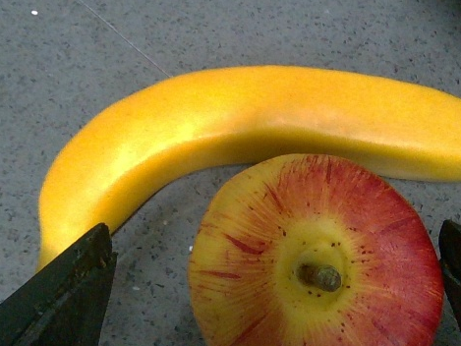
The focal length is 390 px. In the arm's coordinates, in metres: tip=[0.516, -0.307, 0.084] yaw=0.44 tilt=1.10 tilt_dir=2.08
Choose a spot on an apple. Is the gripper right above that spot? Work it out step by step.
Apple: at (316, 274)
Going straight down, the gripper lands at: (266, 227)
Offset right in the picture ≈ 0.011 m
Offset up in the picture ≈ -0.014 m
Picture right, in the arm's axes = (cos(yaw), sin(yaw)) = (cos(0.44), sin(0.44)) = (0.905, 0.426)
Picture up, in the arm's axes = (-sin(yaw), cos(yaw)) = (-0.426, 0.905)
Move = offset right × picture right + offset up × picture up = 0.011 × (0.905, 0.426) + (-0.014) × (-0.426, 0.905) = (0.016, -0.008) m
Target = tip + move = (0.516, -0.307) + (0.016, -0.008) = (0.532, -0.315) m
Length of the move = √(0.016² + (-0.008)²) = 0.018 m
Lined up (within 0.02 m)? 0.018 < 0.02, so yes
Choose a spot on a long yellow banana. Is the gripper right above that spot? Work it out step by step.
Long yellow banana: at (191, 122)
Going straight down, the gripper lands at: (266, 227)
Offset right in the picture ≈ -0.028 m
Offset up in the picture ≈ 0.053 m
Picture right, in the arm's axes = (cos(yaw), sin(yaw)) = (cos(0.44), sin(0.44)) = (0.905, 0.426)
Picture up, in the arm's axes = (-sin(yaw), cos(yaw)) = (-0.426, 0.905)
Move = offset right × picture right + offset up × picture up = -0.028 × (0.905, 0.426) + 0.053 × (-0.426, 0.905) = (-0.048, 0.036) m
Target = tip + move = (0.516, -0.307) + (-0.048, 0.036) = (0.468, -0.271) m
Length of the move = √((-0.048)² + 0.036²) = 0.060 m
Lined up (within 0.02 m)? 0.060 ≥ 0.02, so no
